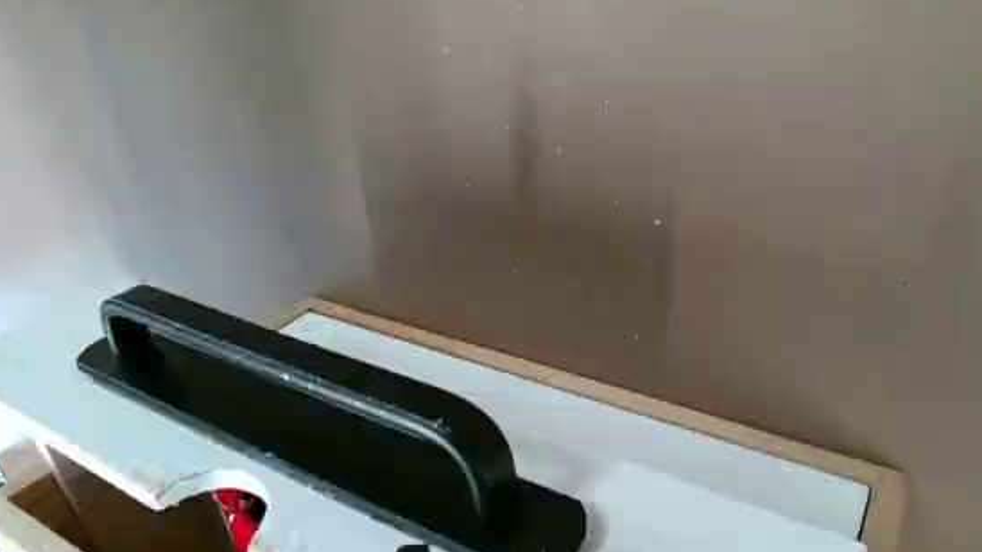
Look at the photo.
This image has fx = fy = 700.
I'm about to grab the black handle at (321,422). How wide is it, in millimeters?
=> 40 mm
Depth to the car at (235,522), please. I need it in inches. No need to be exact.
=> 10 in
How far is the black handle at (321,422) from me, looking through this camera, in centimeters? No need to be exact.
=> 22 cm
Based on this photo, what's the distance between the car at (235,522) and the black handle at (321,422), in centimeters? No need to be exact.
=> 7 cm
